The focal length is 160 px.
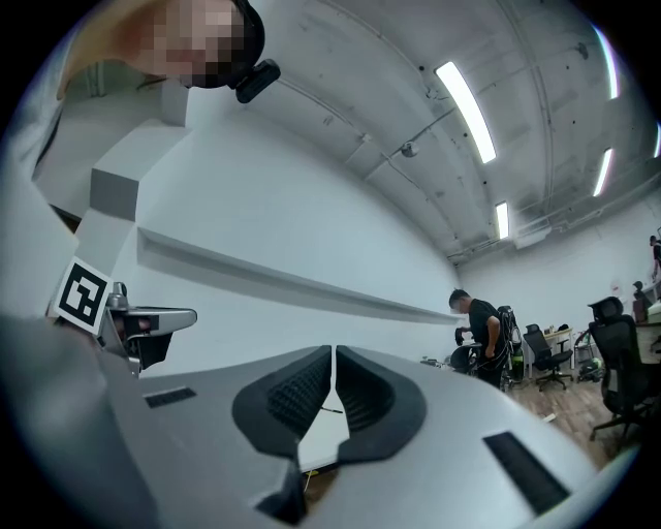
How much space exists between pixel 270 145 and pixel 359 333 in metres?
1.899

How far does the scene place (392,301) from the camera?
4.840 feet

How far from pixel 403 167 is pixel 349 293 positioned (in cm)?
197.9

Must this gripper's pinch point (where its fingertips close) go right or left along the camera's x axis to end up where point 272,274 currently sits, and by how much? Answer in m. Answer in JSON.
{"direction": "left", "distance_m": 0.379}

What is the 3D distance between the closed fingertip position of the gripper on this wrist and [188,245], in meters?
0.924

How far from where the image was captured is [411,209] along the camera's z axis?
2425mm

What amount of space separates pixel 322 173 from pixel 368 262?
1032mm

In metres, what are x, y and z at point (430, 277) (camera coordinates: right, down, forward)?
(1.592, 0.159, 2.316)

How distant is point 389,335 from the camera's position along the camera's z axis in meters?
1.539

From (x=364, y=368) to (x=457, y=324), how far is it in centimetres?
453.7

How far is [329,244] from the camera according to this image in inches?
47.32

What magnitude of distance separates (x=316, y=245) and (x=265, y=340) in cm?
71.8

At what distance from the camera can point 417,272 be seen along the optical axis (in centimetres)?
205.4

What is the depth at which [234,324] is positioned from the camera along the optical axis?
0.783m

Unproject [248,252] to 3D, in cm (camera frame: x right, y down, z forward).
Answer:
(-47.4, -8.5, 80.9)

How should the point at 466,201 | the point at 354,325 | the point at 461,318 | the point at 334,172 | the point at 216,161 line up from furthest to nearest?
the point at 461,318 > the point at 466,201 > the point at 334,172 > the point at 354,325 > the point at 216,161

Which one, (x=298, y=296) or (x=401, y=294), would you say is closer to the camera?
(x=298, y=296)

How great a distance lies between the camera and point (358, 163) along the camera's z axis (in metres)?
1.768

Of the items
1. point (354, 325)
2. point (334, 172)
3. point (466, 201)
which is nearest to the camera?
point (354, 325)

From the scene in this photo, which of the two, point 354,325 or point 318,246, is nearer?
point 318,246

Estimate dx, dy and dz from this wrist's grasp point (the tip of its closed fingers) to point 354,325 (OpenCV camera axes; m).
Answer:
(0.196, 0.454, 1.195)

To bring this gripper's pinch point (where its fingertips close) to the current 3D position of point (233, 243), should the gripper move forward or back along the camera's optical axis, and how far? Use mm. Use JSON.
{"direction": "forward", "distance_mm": 666}

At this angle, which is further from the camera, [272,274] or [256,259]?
[272,274]

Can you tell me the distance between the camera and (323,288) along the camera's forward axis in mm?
1186

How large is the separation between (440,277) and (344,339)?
8.290ft

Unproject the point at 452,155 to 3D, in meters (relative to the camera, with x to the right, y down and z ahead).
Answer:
(1.722, -1.615, 1.618)

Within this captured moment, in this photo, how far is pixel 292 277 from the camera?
988 mm
